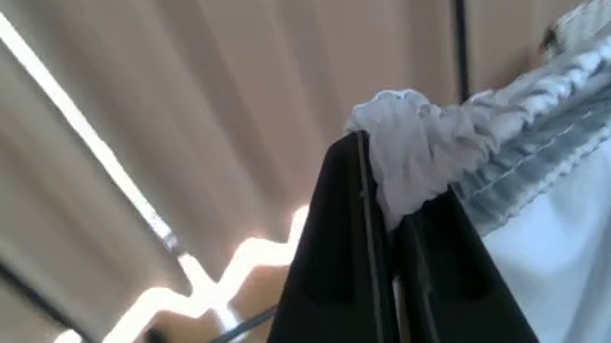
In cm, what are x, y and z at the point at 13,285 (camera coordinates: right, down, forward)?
(-57.8, 22.6, 103.9)

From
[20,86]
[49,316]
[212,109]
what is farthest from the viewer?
[49,316]

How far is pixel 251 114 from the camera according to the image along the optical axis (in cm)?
103.3

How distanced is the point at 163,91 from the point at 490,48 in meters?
0.734

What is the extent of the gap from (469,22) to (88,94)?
77.1cm

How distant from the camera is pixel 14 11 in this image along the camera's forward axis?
2.463ft

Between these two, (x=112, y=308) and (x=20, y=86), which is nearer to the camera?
(x=20, y=86)

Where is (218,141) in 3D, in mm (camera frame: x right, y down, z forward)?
(-173, -61, 1026)

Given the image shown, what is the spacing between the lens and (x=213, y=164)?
106.4 cm

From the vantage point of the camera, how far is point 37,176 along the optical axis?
3.127 feet

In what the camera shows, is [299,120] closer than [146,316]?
Yes

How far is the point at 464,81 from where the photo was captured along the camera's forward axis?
1.181 metres

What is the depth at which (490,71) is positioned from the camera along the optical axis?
1190 millimetres

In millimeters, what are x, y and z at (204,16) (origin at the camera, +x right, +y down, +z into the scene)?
(-170, -265, 870)

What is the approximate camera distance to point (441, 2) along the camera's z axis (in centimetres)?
101.2

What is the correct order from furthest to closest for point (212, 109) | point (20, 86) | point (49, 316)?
point (49, 316) → point (212, 109) → point (20, 86)

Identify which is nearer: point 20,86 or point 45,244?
point 20,86

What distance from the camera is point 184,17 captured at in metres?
0.855

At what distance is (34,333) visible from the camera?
47.09 inches

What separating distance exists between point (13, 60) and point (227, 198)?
0.494m

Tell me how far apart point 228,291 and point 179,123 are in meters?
0.486

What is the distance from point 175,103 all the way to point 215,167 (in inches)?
7.04

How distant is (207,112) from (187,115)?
0.122 ft
